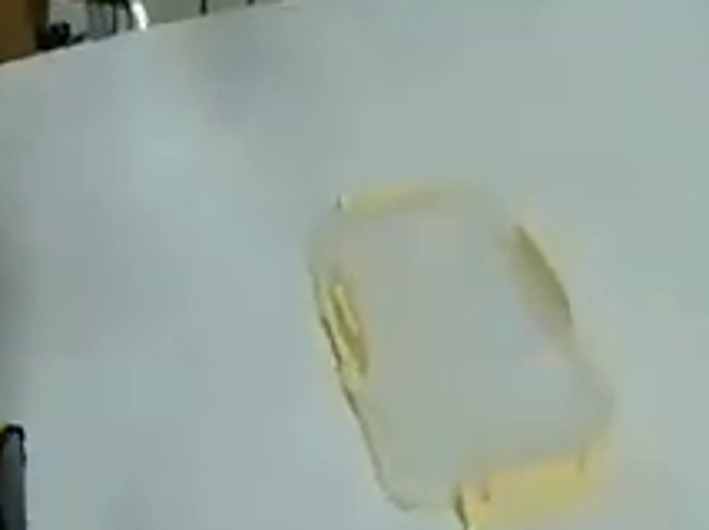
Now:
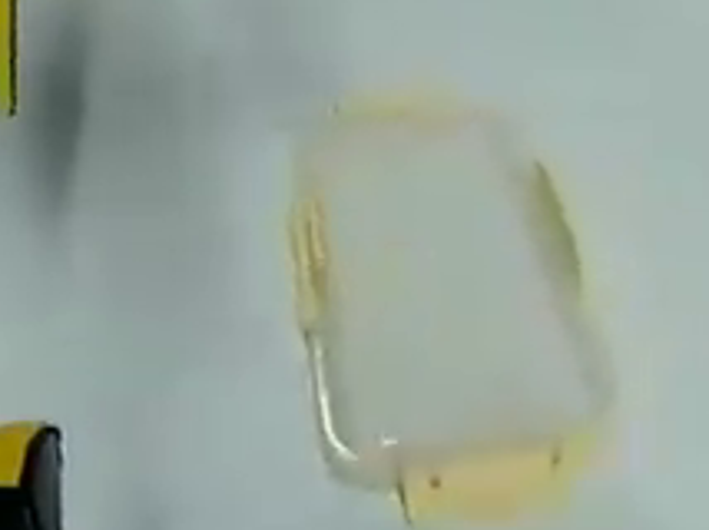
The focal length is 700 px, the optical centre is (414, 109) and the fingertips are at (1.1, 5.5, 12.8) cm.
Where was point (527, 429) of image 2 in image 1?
[551, 443]
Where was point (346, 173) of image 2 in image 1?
[359, 257]
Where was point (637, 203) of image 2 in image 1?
[610, 246]
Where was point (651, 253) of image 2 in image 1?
[629, 285]
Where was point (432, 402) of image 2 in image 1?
[465, 435]
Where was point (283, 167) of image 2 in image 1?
[298, 260]
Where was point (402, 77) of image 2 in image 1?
[387, 171]
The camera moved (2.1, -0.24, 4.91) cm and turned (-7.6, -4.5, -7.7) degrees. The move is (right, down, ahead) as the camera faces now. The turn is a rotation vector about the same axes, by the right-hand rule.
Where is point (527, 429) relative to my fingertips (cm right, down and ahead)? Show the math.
Same point in image 1: (551, 443)
Lens distortion: too large to triangulate
Depth ≈ 22.8 cm
Right of the camera ≈ 4.0 cm
Down from the camera ≈ 11.3 cm
Offset = (right, down, depth) - fingertips = (4.0, 11.3, 22.8) - (1.1, 5.5, 12.8) = (2.9, 5.8, 10.0) cm
Would the fingertips close on that exact spot? no
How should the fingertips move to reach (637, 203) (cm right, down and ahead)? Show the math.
Same point in image 1: (610, 246)
Lens distortion: too large to triangulate
Depth ≈ 31.7 cm
Right of the camera ≈ 10.5 cm
Down from the camera ≈ 4.4 cm
Offset = (right, down, depth) - fingertips = (10.5, 4.4, 31.7) - (1.1, 5.5, 12.8) = (9.4, -1.1, 18.9) cm
Would the fingertips close on that exact spot? no
